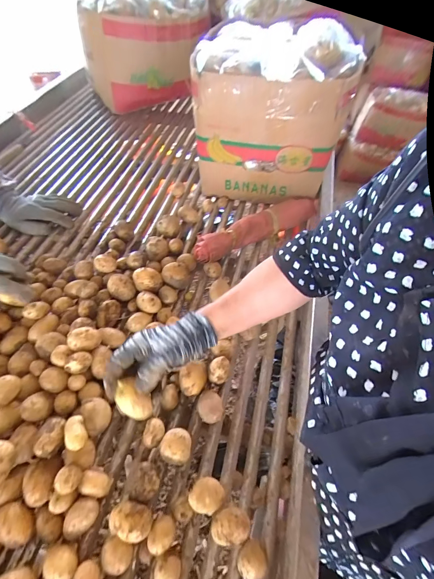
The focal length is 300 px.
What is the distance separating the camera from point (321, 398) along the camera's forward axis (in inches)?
11.87

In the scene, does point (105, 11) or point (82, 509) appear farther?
point (105, 11)

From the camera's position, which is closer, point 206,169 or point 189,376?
point 189,376

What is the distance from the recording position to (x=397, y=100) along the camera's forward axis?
1.86 m

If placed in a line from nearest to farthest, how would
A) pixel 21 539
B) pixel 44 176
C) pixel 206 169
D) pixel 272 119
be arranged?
pixel 21 539, pixel 272 119, pixel 206 169, pixel 44 176

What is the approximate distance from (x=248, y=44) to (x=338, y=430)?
0.70 metres

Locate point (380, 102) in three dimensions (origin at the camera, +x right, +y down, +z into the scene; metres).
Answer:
(1.044, -1.190, 1.894)

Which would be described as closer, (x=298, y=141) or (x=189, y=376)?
(x=189, y=376)

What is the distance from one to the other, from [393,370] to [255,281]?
0.736 ft

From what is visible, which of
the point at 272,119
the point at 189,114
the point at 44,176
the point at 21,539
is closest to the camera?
the point at 21,539

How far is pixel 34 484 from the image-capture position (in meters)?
0.37

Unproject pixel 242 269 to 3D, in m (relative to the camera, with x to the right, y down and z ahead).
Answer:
(0.057, -0.044, 0.654)

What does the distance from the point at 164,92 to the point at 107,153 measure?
1.020 feet

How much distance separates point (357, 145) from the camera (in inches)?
78.82

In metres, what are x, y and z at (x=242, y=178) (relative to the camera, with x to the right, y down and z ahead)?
(0.060, -0.256, 0.685)

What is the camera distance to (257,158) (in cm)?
64.3

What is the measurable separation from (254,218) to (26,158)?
0.75 metres

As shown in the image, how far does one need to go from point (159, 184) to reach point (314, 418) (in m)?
0.72

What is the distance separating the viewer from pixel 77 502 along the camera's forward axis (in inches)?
14.61

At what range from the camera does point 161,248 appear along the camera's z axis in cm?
61.5

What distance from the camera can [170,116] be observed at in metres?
1.05

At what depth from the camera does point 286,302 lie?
41.0cm

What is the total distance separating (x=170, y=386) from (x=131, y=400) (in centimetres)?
11.3
